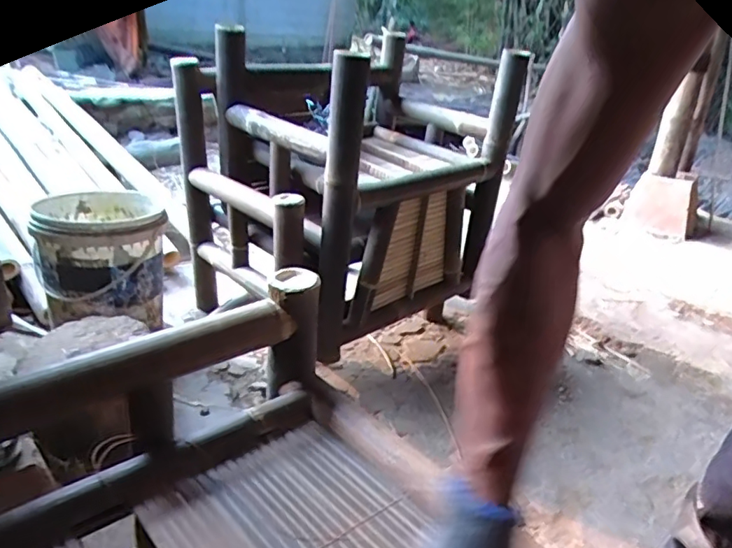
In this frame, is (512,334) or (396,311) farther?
(396,311)

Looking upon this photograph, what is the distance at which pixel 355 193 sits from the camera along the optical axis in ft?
3.94

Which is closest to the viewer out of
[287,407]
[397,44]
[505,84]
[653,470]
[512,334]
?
[512,334]

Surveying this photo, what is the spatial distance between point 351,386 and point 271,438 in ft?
2.26

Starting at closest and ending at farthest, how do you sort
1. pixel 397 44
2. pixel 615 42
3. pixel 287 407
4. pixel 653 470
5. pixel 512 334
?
pixel 615 42 → pixel 512 334 → pixel 287 407 → pixel 653 470 → pixel 397 44

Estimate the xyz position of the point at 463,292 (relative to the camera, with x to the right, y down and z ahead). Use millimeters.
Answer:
(296, 56, 1654)

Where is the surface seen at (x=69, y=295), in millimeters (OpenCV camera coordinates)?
(-680, 49, 1253)

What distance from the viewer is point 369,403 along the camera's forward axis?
1.33m

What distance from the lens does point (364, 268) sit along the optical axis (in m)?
1.35

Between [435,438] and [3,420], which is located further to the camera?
[435,438]

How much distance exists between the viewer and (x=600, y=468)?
120.5cm

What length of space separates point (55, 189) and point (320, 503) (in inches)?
71.83

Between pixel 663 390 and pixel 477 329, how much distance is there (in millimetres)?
1344

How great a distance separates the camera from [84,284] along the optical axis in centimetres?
124.6

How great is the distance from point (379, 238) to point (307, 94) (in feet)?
1.60

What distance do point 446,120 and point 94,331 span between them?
1071 mm

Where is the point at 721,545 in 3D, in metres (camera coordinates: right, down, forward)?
(0.340, 0.261, 0.523)

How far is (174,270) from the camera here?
1842 millimetres

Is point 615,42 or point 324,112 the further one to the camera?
point 324,112

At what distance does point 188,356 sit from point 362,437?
0.24 meters

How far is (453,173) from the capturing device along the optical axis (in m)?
1.40

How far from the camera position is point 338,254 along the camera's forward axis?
50.45 inches

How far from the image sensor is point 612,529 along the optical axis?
1.04m
